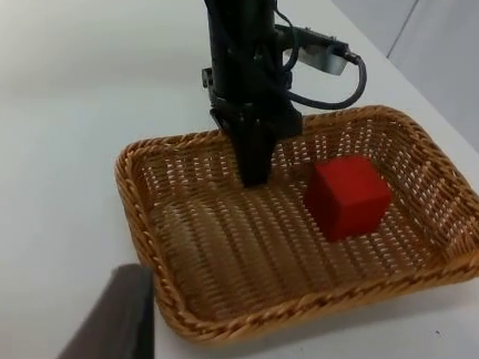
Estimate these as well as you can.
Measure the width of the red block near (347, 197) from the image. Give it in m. 0.075 meters.
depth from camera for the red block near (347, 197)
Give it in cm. 60.0 centimeters.
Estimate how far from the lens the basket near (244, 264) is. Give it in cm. 59.0 centimeters.
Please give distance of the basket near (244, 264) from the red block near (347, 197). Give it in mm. 109 millimeters.
